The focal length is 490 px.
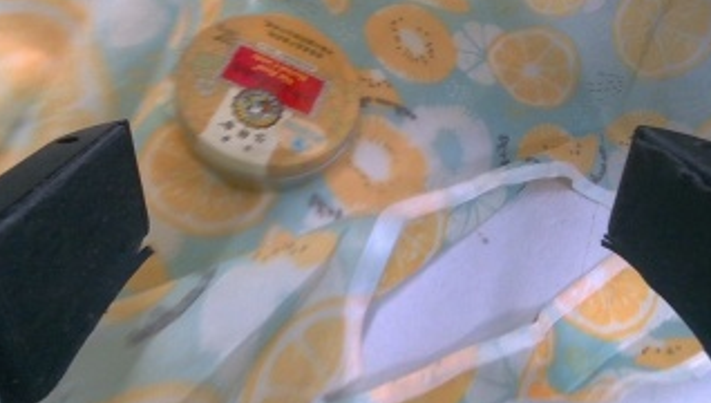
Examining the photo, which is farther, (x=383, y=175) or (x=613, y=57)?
(x=613, y=57)

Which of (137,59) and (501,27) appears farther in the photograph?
(501,27)

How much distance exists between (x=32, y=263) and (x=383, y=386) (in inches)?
5.16

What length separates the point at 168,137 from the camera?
187mm

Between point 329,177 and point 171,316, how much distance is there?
79 millimetres

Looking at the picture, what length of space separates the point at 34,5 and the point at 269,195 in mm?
128

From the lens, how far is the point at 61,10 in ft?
0.649

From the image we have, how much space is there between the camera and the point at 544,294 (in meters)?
0.203

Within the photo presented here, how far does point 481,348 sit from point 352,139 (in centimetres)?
9.7

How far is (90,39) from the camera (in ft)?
0.642

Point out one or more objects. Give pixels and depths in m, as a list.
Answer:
- red label (276, 77): 0.185 m

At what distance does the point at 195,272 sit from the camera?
0.169 metres

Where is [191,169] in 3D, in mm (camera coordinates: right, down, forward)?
(-63, -12, 184)

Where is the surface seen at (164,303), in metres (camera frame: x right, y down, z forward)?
(-0.064, 0.034, 0.162)

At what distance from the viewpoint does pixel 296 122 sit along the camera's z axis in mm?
179

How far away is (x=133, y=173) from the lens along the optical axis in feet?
0.269

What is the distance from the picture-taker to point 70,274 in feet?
0.222

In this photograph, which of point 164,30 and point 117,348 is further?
point 164,30
